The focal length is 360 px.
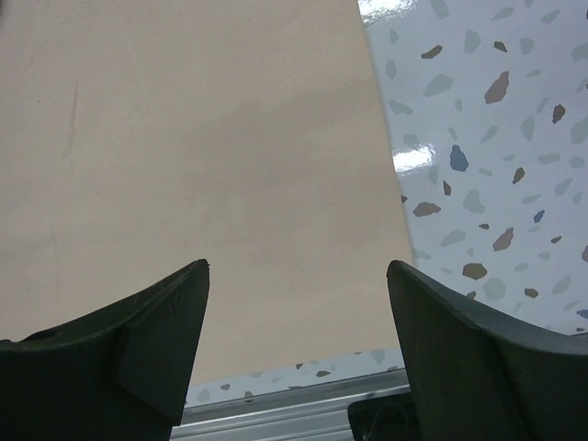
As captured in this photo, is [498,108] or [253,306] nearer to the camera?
[498,108]

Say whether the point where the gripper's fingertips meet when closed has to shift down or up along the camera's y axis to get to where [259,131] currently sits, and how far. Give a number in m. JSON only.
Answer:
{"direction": "up", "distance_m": 0.085}

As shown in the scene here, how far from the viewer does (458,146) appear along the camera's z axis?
262 millimetres

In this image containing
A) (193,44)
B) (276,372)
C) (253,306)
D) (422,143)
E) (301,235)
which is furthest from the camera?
(276,372)

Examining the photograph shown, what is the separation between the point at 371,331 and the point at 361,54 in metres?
0.226

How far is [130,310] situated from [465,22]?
25.6cm

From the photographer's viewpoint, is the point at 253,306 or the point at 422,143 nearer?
the point at 422,143

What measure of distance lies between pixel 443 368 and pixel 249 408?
32.3cm

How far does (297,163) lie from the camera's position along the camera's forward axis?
0.872 feet

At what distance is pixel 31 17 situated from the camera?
0.755ft

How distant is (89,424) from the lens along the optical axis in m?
0.068

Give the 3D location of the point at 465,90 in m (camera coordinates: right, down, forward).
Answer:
(0.113, -0.094, 0.247)

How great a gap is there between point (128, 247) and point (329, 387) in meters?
0.228

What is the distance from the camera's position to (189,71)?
0.242 meters

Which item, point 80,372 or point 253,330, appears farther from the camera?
point 253,330

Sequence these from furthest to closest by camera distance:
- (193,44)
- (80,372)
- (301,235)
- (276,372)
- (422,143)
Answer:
1. (276,372)
2. (301,235)
3. (422,143)
4. (193,44)
5. (80,372)

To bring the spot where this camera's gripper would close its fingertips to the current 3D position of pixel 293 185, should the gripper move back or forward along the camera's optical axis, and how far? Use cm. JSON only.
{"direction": "forward", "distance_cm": 12.3}

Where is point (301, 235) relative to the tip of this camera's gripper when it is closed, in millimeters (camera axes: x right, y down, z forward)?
(2, -10, 139)

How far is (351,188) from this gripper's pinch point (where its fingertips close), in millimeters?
138

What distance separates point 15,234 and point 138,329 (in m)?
0.281

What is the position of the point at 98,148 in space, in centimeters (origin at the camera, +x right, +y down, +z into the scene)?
(-14.8, -5.7, 26.2)

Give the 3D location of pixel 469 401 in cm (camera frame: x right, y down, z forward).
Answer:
(3.7, 3.8, 7.8)

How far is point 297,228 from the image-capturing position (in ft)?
0.936

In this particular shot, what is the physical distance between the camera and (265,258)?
0.970 ft

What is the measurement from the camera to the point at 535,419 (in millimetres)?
60

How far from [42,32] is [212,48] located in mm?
111

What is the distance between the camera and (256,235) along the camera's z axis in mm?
288
